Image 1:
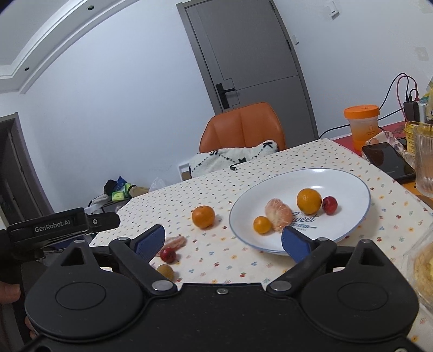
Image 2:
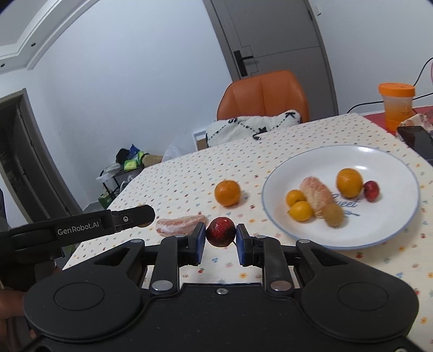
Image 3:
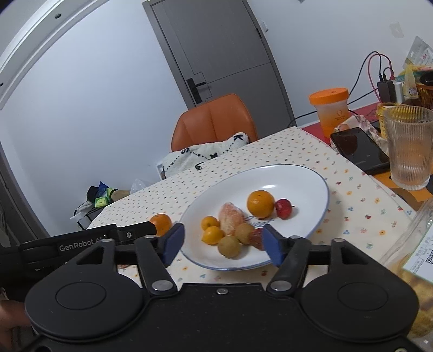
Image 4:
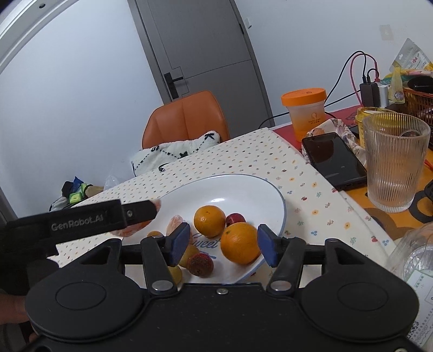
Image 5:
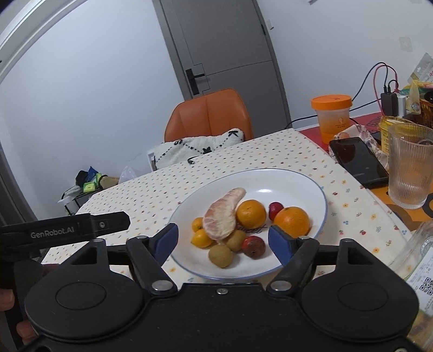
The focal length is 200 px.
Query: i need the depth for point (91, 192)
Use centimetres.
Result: I'd estimate 167.7 cm.
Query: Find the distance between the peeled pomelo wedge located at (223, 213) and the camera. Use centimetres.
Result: Roughly 24.4 cm.
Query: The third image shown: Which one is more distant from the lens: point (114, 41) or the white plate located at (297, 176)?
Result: Point (114, 41).
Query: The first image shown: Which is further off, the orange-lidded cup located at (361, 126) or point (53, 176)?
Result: Probably point (53, 176).
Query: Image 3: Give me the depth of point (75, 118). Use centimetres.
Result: Roughly 157.1 cm.
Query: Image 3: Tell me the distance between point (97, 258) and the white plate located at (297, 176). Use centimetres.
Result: ~27.0 cm
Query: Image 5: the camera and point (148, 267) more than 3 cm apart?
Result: yes
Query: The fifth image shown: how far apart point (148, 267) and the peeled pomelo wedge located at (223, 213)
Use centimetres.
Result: Just about 18.1 cm.
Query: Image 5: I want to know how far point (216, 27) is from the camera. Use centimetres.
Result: The camera is 136.8 cm from point (216, 27).
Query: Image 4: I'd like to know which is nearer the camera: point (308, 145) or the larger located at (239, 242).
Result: Pretty sure it's the larger located at (239, 242).
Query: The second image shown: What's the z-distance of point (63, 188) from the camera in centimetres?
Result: About 209.4 cm.
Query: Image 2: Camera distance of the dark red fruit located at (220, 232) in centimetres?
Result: About 12.6 cm from the camera.
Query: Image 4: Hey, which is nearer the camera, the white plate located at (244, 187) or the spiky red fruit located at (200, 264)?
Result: The spiky red fruit, I think.
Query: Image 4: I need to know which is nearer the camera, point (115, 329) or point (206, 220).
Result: The nearer one is point (115, 329).
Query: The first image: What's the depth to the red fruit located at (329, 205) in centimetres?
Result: It's about 25.3 cm away.
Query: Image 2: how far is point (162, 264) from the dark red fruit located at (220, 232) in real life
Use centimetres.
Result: approx 6.2 cm
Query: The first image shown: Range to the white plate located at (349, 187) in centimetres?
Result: It's 26.2 cm away.
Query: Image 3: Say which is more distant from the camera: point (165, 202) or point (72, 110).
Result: It's point (72, 110).
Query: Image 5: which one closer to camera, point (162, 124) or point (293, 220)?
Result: I'd say point (293, 220).
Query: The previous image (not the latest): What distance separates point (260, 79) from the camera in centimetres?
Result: 161.8 cm from the camera.
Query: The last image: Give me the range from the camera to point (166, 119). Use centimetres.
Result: Approximately 169.4 cm.
